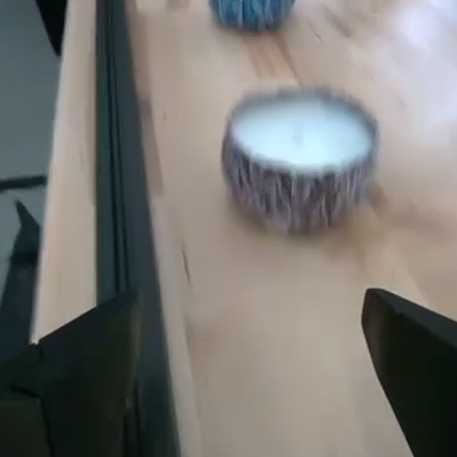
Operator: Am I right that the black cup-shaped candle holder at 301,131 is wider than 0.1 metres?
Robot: No
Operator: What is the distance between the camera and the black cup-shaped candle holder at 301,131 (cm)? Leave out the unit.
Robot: 16.6
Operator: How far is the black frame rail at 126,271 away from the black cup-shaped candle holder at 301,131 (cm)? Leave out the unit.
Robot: 8.4
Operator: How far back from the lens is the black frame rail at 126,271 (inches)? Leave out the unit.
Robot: 6.0
